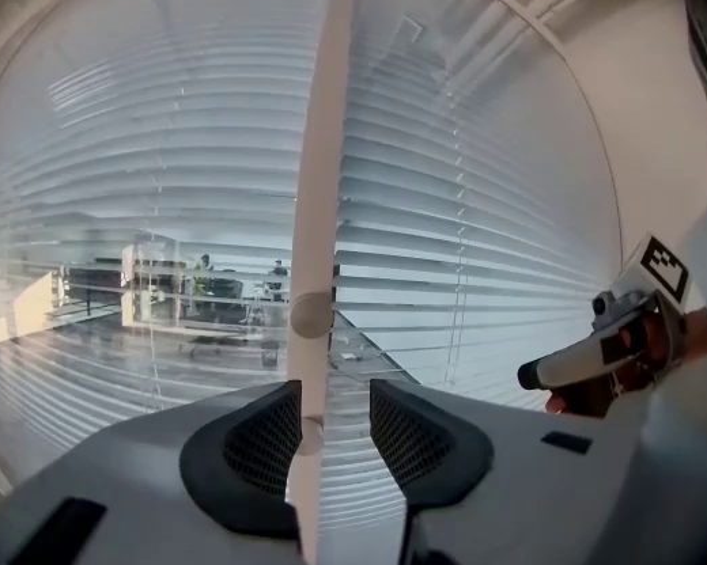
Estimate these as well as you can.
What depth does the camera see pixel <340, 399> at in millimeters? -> Around 181 millimeters
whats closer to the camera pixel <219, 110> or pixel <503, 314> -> Pixel <219, 110>
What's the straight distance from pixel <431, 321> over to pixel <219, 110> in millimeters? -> Around 297 millimeters
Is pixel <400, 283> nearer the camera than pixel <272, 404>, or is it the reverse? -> Pixel <272, 404>
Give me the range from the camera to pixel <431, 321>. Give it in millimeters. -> Around 212 millimeters
